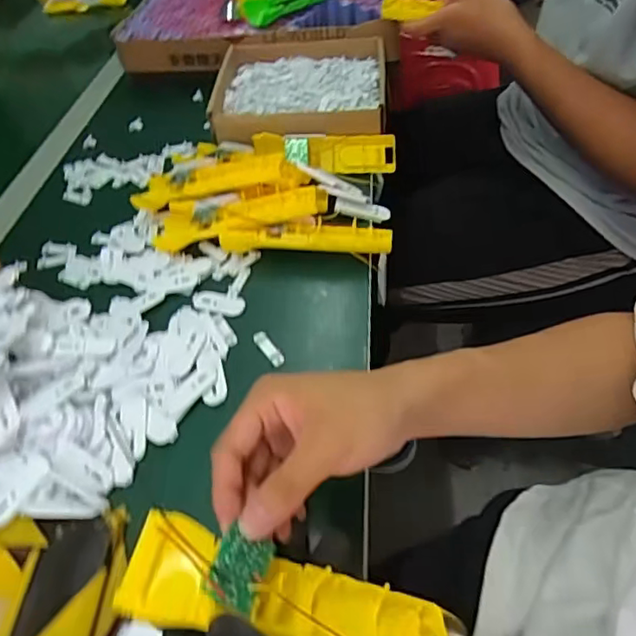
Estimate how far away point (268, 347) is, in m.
0.47
